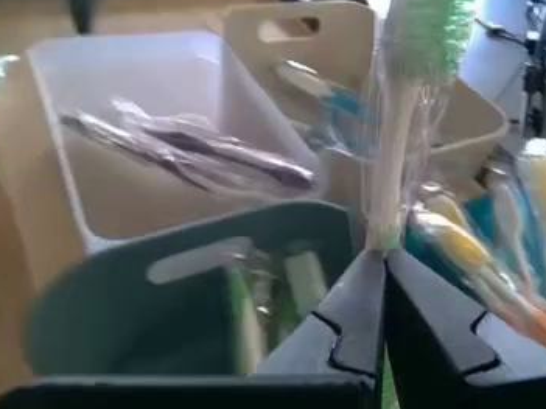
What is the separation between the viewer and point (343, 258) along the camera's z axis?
24.3 centimetres

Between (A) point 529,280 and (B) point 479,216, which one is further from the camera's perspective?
(B) point 479,216

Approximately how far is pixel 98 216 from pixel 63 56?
11.0cm

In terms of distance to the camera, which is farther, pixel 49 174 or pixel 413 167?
pixel 49 174

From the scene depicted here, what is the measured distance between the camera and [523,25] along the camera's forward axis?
281.0cm

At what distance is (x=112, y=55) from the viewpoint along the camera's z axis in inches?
14.17

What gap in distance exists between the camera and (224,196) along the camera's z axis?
0.964ft

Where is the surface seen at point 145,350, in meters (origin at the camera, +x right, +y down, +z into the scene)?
(-0.058, 0.068, 0.247)

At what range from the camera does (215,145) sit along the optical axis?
0.308 metres

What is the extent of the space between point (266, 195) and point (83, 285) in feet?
0.348

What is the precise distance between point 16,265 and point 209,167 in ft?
0.381

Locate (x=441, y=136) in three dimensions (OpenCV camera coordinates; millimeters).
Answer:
(124, -50, 356)

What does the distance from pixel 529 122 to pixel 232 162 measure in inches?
67.90

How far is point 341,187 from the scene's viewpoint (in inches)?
10.91

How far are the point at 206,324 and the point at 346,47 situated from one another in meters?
0.284

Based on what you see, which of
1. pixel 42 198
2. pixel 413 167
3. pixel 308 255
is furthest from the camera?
pixel 42 198

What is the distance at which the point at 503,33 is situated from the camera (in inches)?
107.68

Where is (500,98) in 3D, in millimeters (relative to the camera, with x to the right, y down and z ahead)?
(1046, -487, 2179)

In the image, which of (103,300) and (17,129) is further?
(17,129)

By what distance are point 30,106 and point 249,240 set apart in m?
0.247

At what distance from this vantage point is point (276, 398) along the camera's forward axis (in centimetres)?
3.5

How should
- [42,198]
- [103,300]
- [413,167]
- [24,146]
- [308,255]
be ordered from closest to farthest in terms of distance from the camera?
[413,167] < [103,300] < [308,255] < [42,198] < [24,146]

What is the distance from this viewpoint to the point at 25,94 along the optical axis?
407mm
